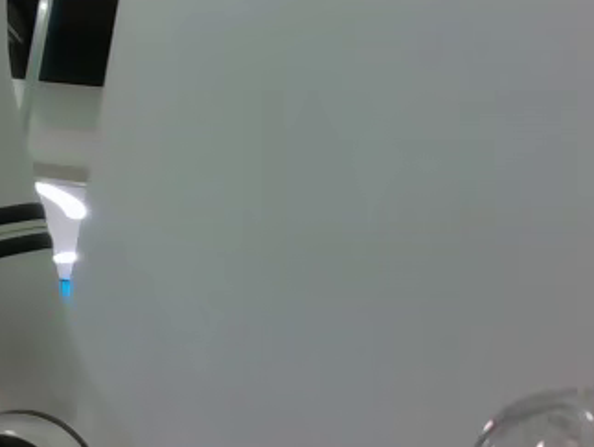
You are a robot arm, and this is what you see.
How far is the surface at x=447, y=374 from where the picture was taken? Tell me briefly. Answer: 0.747m, roughly.
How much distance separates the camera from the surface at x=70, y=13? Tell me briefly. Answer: Around 3.933m.
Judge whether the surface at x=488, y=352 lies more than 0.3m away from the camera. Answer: Yes.
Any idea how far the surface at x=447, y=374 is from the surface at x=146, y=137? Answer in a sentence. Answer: They're about 0.271m apart.
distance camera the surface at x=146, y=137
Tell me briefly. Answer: About 0.805m from the camera.
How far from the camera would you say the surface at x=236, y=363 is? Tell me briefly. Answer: 0.768m.
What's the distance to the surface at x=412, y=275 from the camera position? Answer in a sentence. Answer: I'd say 0.761m.
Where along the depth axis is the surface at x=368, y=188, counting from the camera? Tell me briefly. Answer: 0.775m from the camera.
